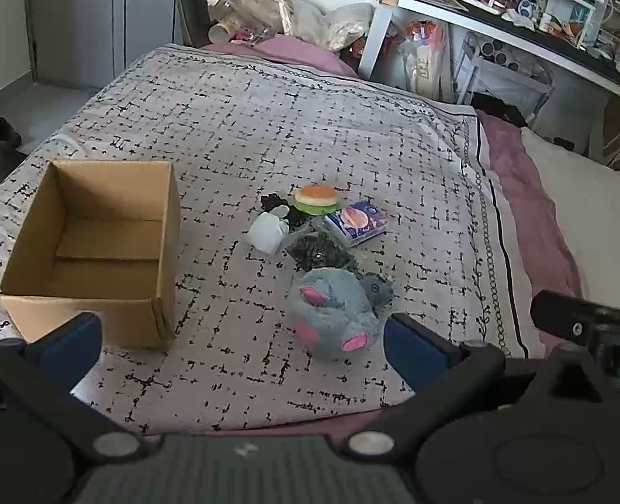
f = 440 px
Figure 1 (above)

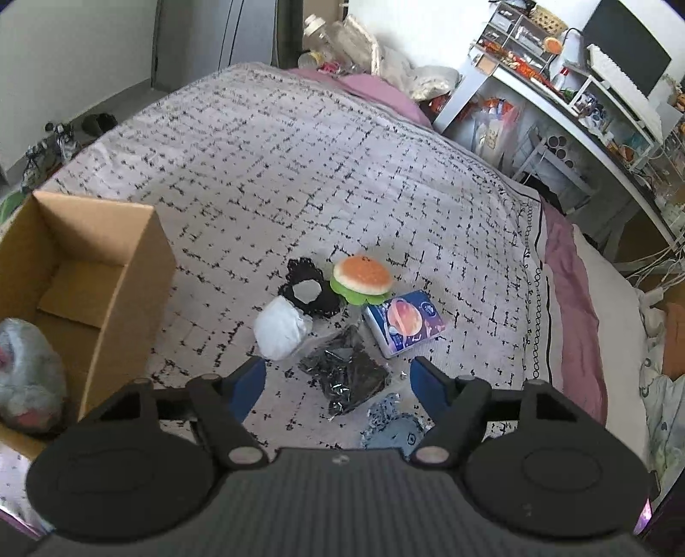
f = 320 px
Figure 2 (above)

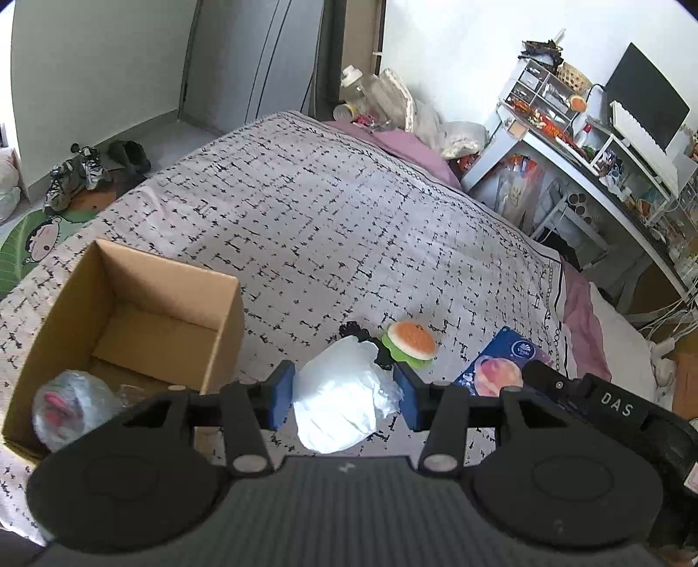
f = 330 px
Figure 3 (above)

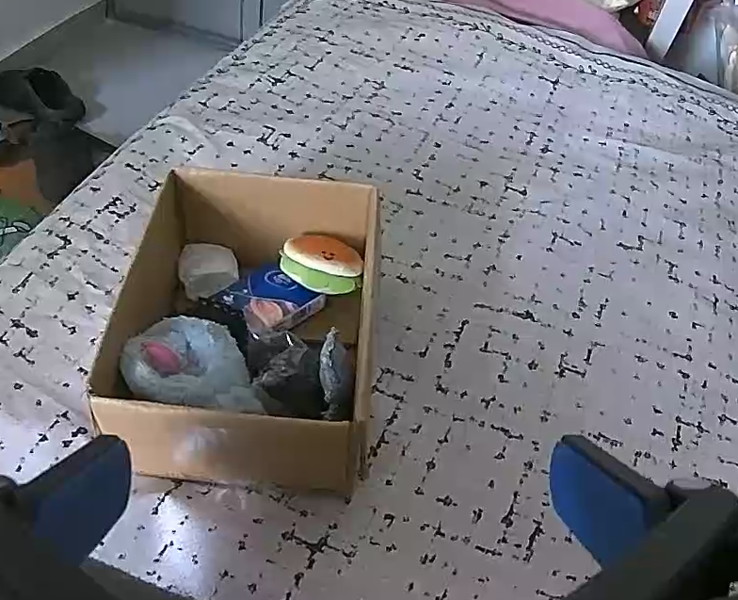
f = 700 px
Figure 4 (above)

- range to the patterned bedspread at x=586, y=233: 59.3 cm
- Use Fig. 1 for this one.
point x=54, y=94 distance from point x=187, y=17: 90.3 cm
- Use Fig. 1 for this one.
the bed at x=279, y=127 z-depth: 71.0 cm
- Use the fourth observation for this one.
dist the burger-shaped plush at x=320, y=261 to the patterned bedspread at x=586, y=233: 25.8 cm
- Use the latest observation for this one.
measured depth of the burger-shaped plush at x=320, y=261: 46.8 cm
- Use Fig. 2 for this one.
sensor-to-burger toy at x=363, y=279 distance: 29.1 cm
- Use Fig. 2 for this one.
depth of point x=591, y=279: 52.3 cm
